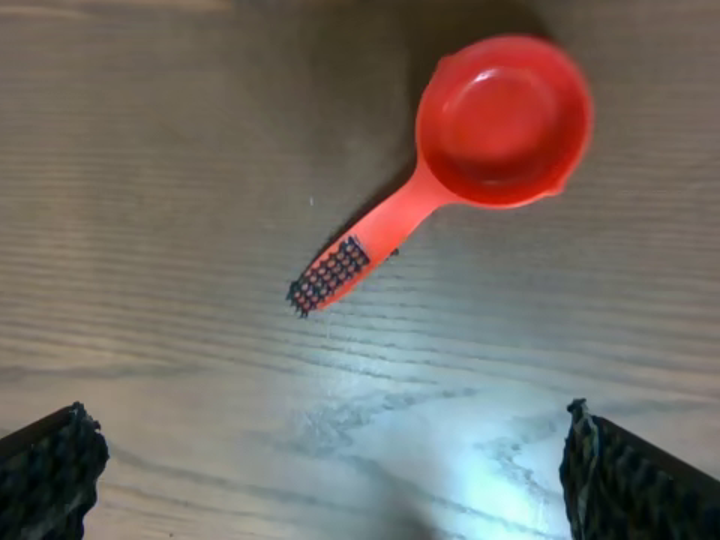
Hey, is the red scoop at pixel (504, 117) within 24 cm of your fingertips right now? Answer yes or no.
yes

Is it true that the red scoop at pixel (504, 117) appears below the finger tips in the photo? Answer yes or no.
no

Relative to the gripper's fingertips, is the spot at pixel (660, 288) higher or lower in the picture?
higher

